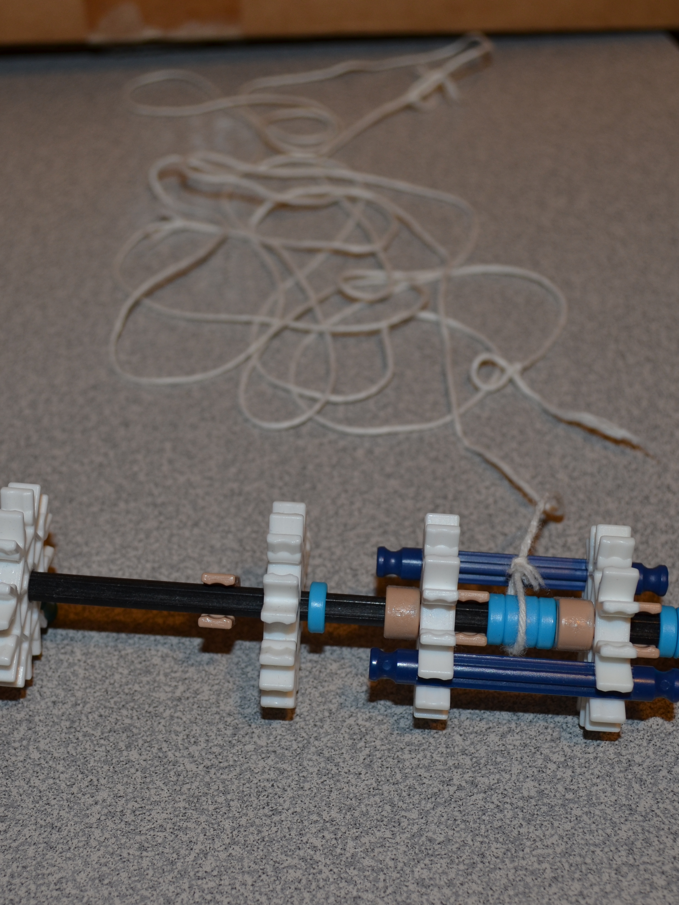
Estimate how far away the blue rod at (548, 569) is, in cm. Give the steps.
Endpoints: (376, 561), (668, 580)
True size: about 5.5 cm
Size in the image = sqrt((668 - 376)^2 + (580 - 561)^2) = 293 px
Focal length: about 1590 px
Distance from the camera = focal length * true size / size in the image = 1590 * 5.5 / 293 = 29.8 cm
